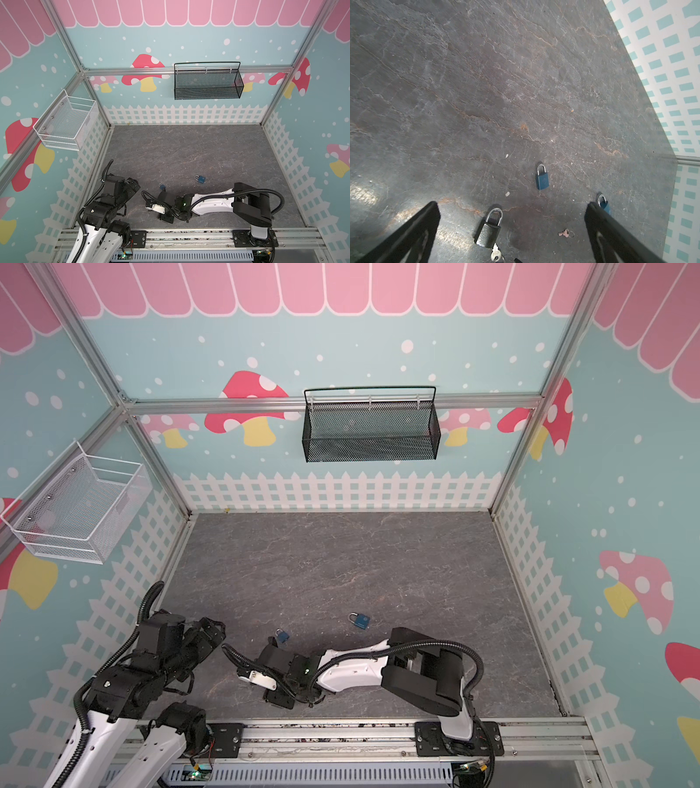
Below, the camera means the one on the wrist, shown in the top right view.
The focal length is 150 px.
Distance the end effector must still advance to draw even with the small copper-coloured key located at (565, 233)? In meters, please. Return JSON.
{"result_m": 0.119}
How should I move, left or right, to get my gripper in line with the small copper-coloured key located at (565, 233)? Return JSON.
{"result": "right"}
